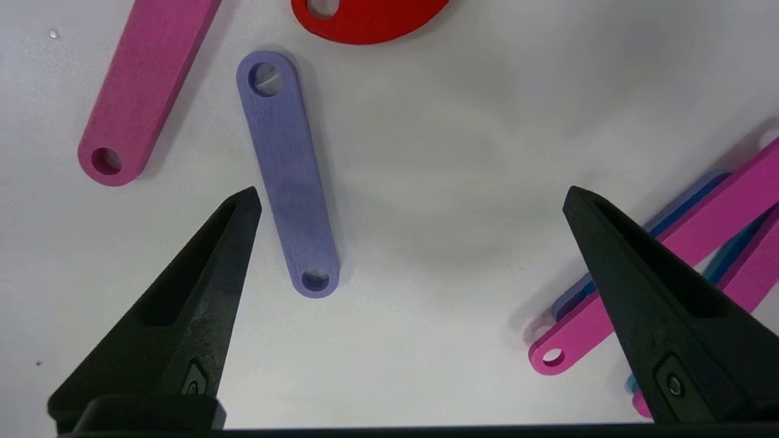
Physically, the purple bar near (287, 177) is about 8.7 cm in length.
The breadth of the purple bar near (287, 177) is about 1.9 cm.
Seen from the camera, the red curve near (366, 19) lies at a depth of 11.6 cm.
